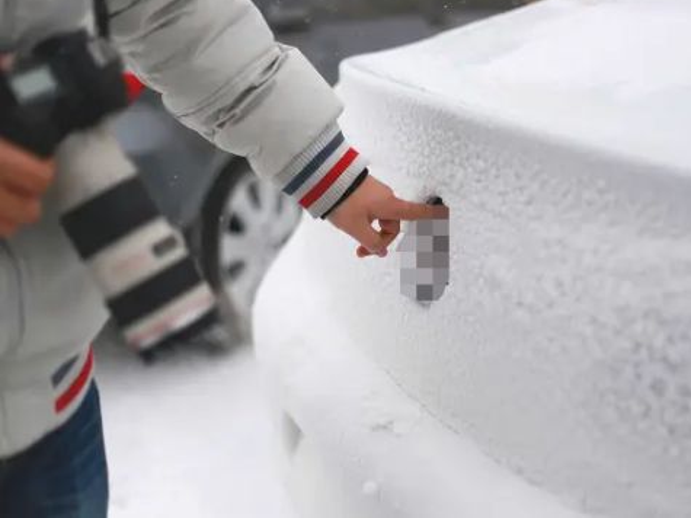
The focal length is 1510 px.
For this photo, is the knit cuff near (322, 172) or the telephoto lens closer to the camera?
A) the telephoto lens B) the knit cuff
A)
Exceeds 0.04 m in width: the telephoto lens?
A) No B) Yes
B)
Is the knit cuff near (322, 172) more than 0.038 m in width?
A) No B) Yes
B)
